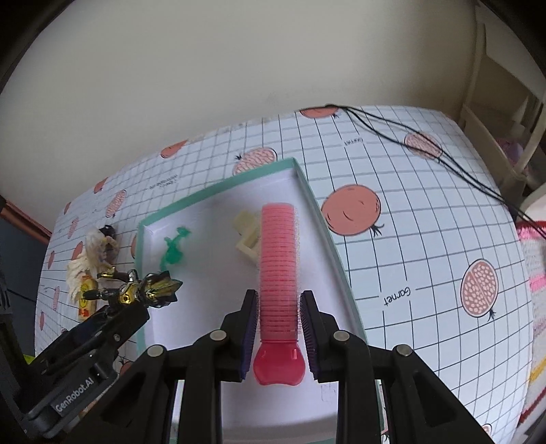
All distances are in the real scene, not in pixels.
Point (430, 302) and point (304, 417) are 16.4 centimeters apart.
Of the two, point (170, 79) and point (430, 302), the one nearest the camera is point (430, 302).
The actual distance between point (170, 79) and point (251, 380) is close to 50.8 centimeters.
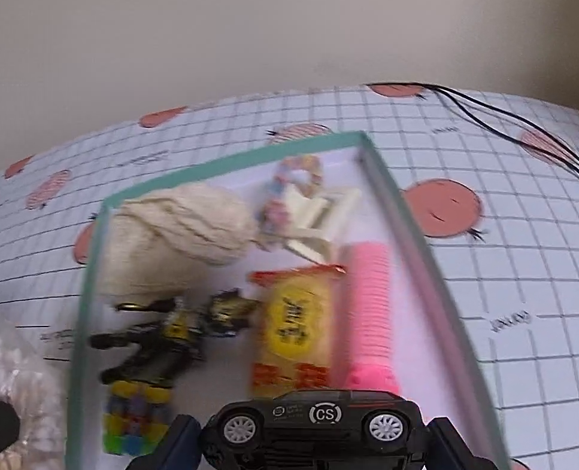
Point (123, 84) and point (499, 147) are 50.2 centimeters apart.
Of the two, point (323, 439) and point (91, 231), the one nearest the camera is point (323, 439).
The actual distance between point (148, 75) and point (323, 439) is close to 53.7 centimeters.
